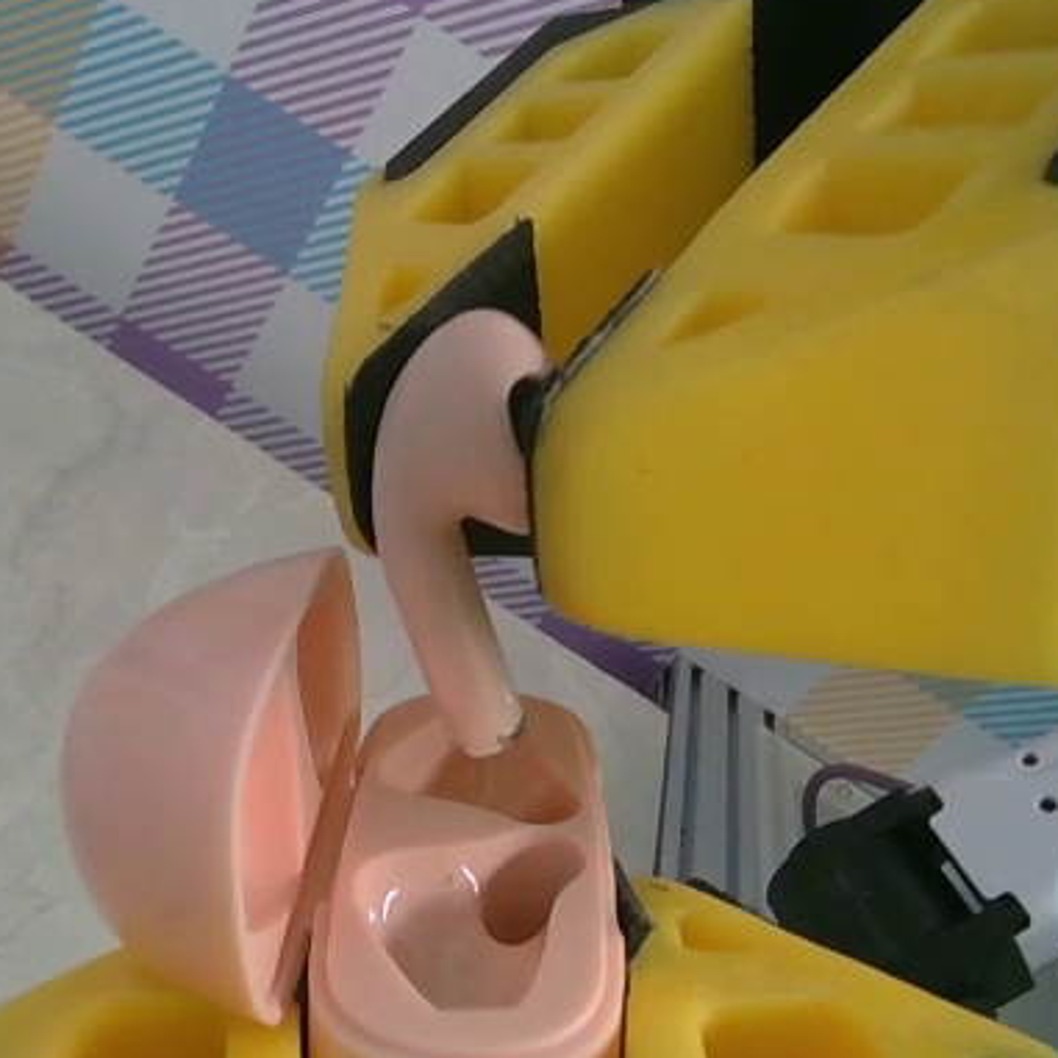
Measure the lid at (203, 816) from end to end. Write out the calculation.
True span: about 2.9 cm
Opposite edges: (186, 987), (228, 575)
Span in the image = sqrt((228 - 186)^2 + (987 - 575)^2) = 414 px
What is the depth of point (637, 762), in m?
0.62
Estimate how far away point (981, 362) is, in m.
0.06
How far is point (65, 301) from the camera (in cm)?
74.0
